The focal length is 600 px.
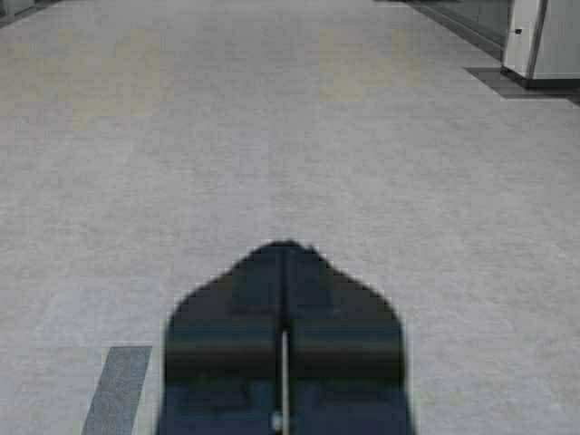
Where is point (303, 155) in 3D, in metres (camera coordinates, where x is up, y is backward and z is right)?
(0.414, -3.215, 0.057)

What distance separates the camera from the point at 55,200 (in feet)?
8.84

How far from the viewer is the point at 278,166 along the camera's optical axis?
3.08 m

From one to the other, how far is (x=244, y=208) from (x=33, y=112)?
2007 mm

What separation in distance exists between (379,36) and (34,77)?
137.79 inches

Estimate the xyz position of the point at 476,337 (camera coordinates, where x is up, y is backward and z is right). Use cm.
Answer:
(-32.4, -185.2, 56.6)

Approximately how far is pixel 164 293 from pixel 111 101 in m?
2.44

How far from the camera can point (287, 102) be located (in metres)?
4.11

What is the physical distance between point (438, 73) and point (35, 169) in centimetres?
329.8

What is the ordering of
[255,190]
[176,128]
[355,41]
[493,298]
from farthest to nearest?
[355,41] > [176,128] > [255,190] > [493,298]

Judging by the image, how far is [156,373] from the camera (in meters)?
1.67

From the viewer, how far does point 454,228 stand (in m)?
2.49

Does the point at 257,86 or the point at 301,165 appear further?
the point at 257,86

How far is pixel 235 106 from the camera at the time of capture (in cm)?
400.3

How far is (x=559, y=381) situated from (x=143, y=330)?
1233mm

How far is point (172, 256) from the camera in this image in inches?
89.16

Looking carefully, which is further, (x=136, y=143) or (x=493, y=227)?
(x=136, y=143)

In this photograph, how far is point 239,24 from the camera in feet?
22.75

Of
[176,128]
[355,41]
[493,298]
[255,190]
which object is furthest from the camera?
[355,41]

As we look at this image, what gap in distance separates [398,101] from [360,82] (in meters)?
0.55

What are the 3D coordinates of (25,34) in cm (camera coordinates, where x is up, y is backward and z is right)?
(205.4, -622.8, -276.4)

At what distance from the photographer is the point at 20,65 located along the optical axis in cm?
501.0
